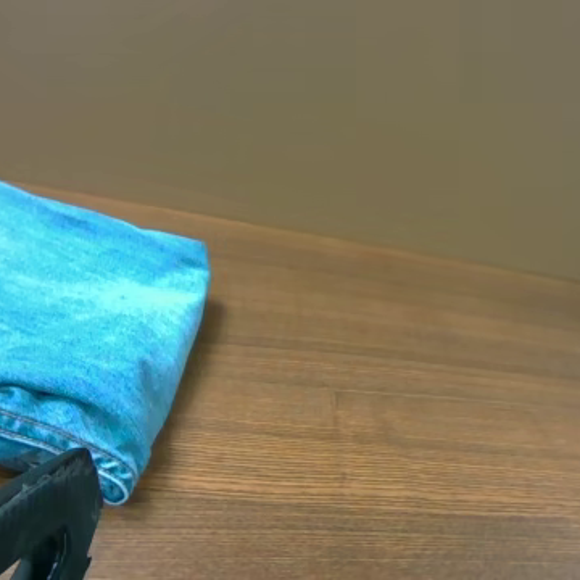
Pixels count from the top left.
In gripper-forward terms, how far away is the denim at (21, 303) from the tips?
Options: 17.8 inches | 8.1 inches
8.1 inches
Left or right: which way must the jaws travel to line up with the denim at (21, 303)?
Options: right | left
left
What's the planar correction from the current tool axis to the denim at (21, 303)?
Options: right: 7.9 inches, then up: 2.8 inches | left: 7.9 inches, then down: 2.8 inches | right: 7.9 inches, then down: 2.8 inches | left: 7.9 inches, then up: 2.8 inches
left: 7.9 inches, then down: 2.8 inches
